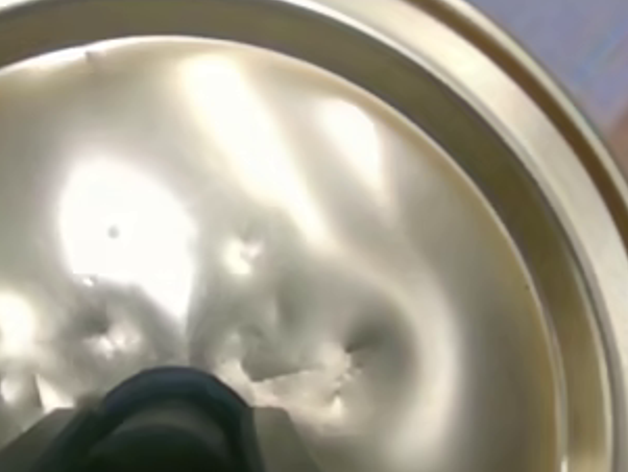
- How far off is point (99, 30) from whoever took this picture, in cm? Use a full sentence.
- Point (99, 30) lies at roughly 14.8cm from the camera.
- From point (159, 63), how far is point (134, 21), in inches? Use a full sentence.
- Point (134, 21) lies at a distance from point (159, 63) of about 0.3in.
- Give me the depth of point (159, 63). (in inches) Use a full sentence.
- Point (159, 63) lies at roughly 5.9in from the camera.
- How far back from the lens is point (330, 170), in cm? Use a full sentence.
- The depth of point (330, 170) is 15.2cm.
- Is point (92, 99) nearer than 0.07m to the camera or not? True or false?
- False
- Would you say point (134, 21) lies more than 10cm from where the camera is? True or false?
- True
